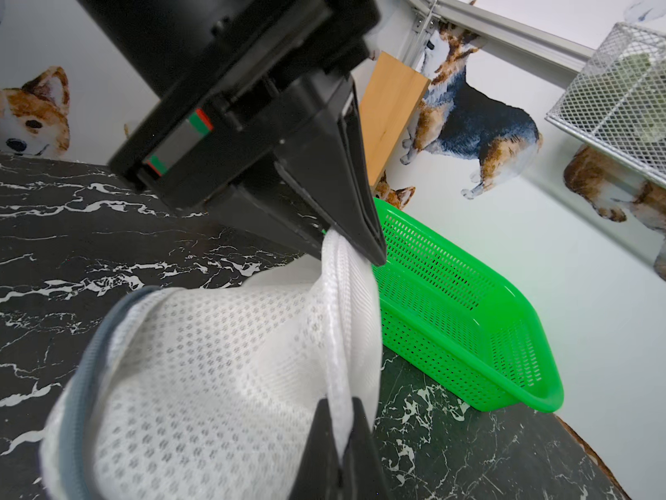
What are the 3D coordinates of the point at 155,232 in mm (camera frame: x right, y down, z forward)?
(-248, -23, 399)

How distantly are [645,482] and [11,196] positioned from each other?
3.141ft

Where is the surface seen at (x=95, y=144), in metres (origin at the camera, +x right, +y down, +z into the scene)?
(-0.412, -0.171, 0.500)

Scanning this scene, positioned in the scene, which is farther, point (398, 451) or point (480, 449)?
point (480, 449)

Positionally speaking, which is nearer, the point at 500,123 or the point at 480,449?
the point at 480,449

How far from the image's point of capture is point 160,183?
99 millimetres

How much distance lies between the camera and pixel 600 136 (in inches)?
13.17

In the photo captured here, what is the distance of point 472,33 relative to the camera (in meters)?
0.576

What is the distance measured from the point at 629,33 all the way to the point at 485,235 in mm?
330

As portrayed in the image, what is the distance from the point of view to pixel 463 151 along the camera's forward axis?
0.604 m

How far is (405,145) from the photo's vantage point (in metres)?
0.722

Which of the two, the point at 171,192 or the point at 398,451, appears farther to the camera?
the point at 398,451

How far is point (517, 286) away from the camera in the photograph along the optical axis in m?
0.532

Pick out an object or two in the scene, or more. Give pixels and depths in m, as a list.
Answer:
- green basket (471, 323): 0.547 m
- desk (38, 226): 0.338 m

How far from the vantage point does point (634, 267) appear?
40.9 centimetres

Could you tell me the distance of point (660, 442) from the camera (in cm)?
39.6

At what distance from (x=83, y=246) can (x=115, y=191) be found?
0.117 m

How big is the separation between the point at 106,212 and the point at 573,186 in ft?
2.362
